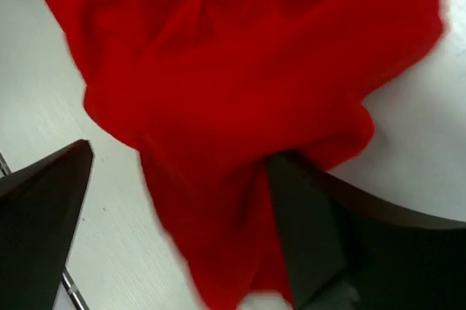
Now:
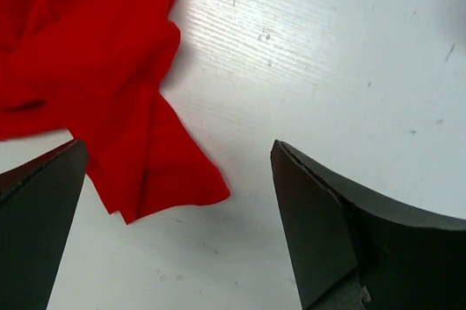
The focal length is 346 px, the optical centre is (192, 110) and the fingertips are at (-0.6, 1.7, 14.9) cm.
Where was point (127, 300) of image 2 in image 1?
out of view
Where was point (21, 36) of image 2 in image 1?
[152, 40]
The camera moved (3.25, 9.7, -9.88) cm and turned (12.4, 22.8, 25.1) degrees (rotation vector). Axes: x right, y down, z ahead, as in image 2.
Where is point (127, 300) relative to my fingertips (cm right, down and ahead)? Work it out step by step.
Match in image 1: out of view, so can't triangulate
Depth ≈ 31.9 cm
Right of the camera ≈ -6.1 cm
Down from the camera ≈ 17.8 cm
From the fingertips = (right, down, depth) − fingertips = (-6.1, 17.8, 31.9) − (-0.6, 1.7, 14.9) = (-5.5, 16.1, 17.0) cm
Is that point where the fingertips would close? no
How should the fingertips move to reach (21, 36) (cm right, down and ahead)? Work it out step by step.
Match in image 1: (152, 40)
Lens distortion: small
Without the rotation = (152, 40) rotated by (-12.4, -22.8, -25.1) degrees = (-11, 169)
Parallax in y = 169 − 36 = 133 px
Pixels from centre = 169 − 110 = 59 px
Depth = (focal length × move down − pixels from centre × move ahead) / parallax = (346 × 9.7 − 59 × (-9.88)) / 133 = (3356.2 − (-582.92)) / 133 = 3939.12 / 133 = 29.6 cm
Right of the camera ≈ -14.8 cm
Down from the camera ≈ -6.4 cm
From the fingertips = (right, down, depth) − fingertips = (-14.8, -6.4, 29.6) − (-0.6, 1.7, 14.9) = (-14.2, -8.1, 14.7) cm
Is that point where the fingertips would close? no
